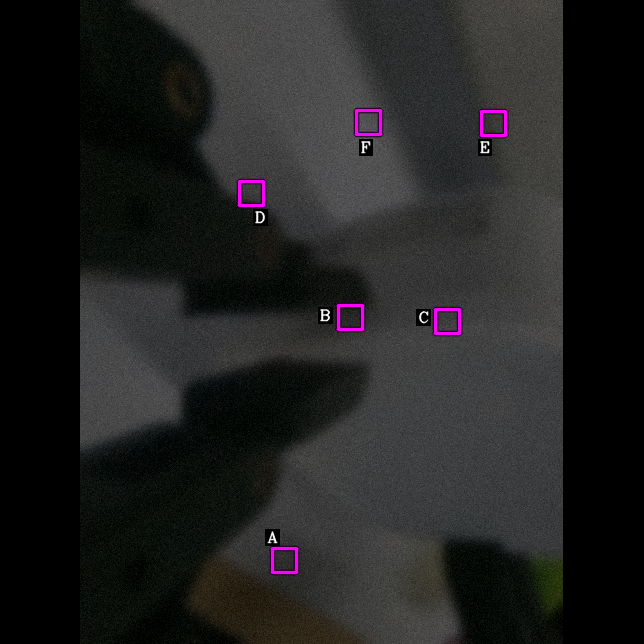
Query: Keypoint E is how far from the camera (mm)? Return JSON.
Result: {"result_mm": 206}
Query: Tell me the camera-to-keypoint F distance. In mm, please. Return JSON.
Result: {"result_mm": 188}
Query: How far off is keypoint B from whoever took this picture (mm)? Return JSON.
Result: {"result_mm": 111}
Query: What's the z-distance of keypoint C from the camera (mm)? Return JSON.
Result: {"result_mm": 100}
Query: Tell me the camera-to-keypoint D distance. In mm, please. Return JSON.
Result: {"result_mm": 172}
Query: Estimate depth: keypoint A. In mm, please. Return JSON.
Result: {"result_mm": 263}
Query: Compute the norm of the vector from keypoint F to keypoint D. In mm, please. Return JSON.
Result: {"result_mm": 63}
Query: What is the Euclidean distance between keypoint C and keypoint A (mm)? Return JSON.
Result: {"result_mm": 222}
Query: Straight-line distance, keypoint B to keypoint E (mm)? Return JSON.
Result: {"result_mm": 154}
